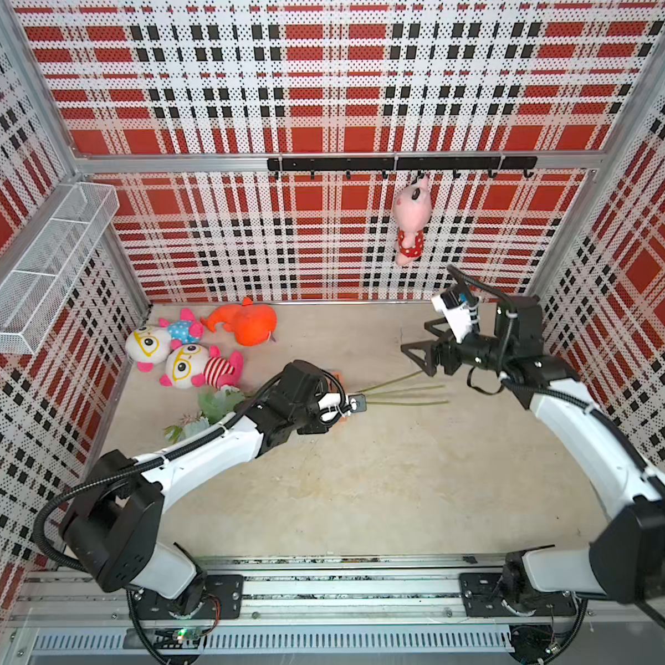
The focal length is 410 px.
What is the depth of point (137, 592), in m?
0.750
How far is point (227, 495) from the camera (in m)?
0.876
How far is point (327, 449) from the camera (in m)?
0.940
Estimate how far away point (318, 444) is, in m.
0.954
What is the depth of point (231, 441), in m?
0.552
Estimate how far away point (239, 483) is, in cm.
89.4
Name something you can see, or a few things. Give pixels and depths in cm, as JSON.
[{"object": "red whale plush toy", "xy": [251, 323], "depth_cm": 109.8}, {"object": "white fish plush blue fins", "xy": [146, 344], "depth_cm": 104.6}]
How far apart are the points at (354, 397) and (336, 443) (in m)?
0.254
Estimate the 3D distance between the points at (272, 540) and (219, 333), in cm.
58.5
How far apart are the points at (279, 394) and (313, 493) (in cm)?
32.7
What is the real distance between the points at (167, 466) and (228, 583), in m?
0.417
